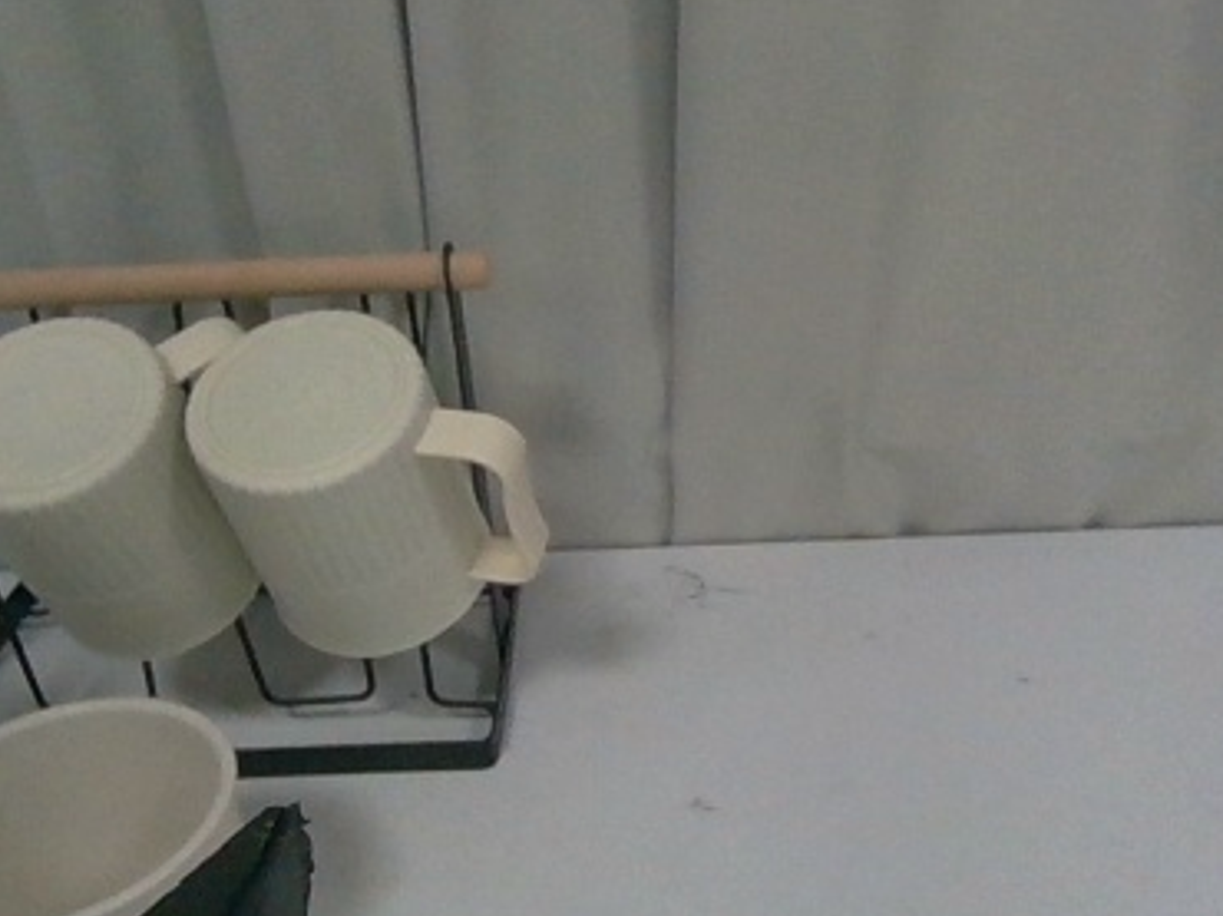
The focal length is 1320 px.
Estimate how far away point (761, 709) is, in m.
0.522
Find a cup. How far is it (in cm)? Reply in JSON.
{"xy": [328, 451], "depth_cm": 39.6}
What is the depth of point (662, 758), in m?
0.498
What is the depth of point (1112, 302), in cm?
55.0
